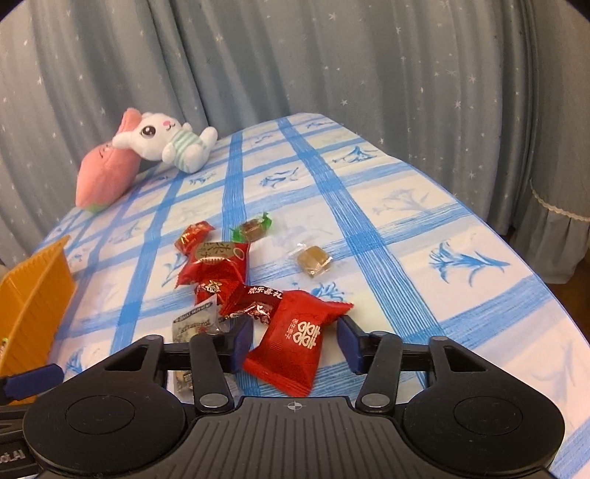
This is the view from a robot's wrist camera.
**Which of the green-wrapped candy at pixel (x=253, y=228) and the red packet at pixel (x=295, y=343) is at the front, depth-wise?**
The red packet.

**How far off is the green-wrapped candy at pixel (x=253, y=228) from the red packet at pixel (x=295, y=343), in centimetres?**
15.4 centimetres.

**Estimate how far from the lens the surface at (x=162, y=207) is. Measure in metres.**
0.398 metres.

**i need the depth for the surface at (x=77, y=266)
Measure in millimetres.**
340 millimetres.

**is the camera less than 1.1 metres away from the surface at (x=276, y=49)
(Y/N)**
Y.

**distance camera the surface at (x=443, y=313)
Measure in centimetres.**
15.8 centimetres.

